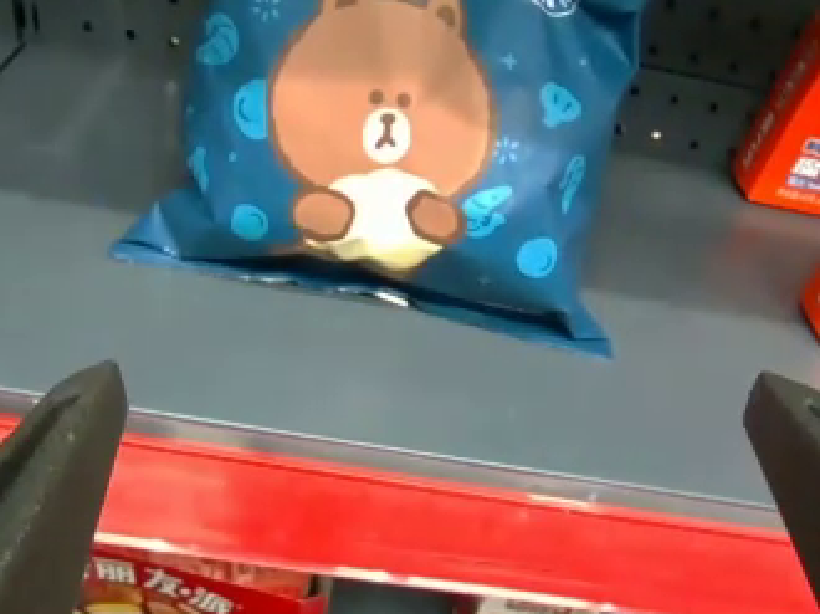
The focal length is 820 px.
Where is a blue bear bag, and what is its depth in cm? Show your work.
Position in the image: (406, 93)
Opposite edges: (191, 101), (604, 159)
Apparent size = √((604 − 191)² + (159 − 101)²) = 417 px
Physical size ≈ 16.7 cm
Distance from the camera = focal length × physical size / apparent size = 820 × 16.7 / 417 = 32.8 cm
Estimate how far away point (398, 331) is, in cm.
33.7
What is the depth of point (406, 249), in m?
0.329
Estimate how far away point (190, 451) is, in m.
0.280
